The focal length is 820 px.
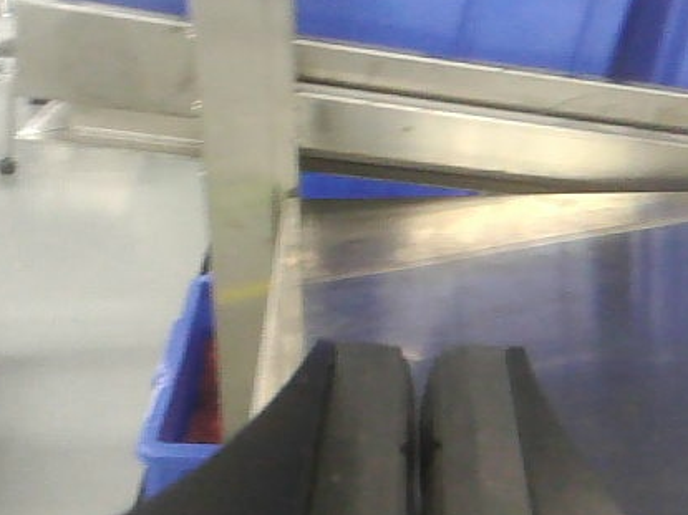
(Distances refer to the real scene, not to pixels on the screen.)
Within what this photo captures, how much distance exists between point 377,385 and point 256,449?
0.83 inches

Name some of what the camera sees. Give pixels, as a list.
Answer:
- small blue bin (174,396)

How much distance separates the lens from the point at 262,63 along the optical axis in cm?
54.1

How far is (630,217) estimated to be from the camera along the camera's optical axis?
0.550 metres

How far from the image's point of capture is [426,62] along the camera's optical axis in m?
0.588

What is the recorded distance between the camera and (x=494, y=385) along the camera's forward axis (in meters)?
0.104

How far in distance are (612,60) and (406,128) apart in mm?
213

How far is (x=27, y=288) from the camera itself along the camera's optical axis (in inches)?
80.51

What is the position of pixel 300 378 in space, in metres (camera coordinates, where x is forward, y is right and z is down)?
(0.107, -0.005, 0.015)

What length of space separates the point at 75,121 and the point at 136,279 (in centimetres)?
154.2

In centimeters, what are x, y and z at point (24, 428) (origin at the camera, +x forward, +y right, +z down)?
(156.8, -57.9, 30.8)

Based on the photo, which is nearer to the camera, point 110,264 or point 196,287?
point 196,287

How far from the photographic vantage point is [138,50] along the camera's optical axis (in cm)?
56.7

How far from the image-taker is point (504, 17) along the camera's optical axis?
2.082 ft

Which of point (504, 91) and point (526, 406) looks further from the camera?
point (504, 91)

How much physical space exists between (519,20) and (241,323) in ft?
1.052

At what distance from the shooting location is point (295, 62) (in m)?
0.590

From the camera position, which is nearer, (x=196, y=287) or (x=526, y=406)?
(x=526, y=406)
